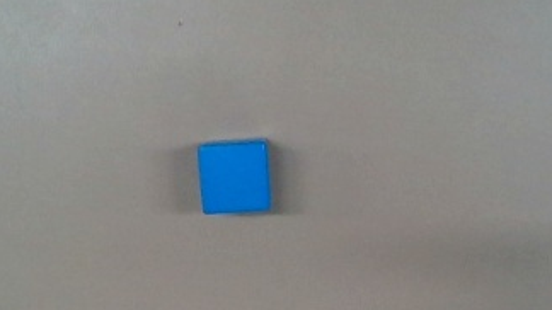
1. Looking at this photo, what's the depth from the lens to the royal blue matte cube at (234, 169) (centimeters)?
47.1 centimeters
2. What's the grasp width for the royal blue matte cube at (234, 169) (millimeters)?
51 millimeters
